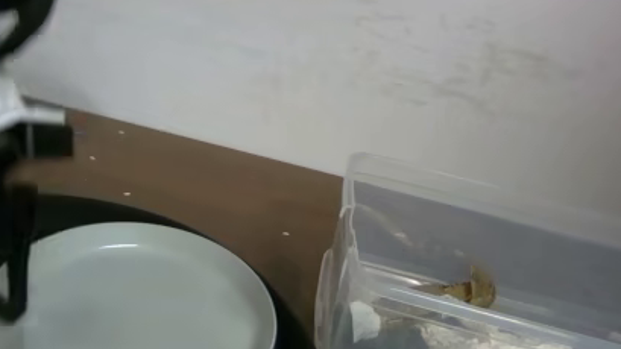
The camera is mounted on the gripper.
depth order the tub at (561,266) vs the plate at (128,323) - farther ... The tub.
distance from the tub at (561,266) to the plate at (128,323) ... 37.3 cm.
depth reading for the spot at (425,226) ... 44.4 cm.
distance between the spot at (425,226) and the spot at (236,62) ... 30.3 cm.
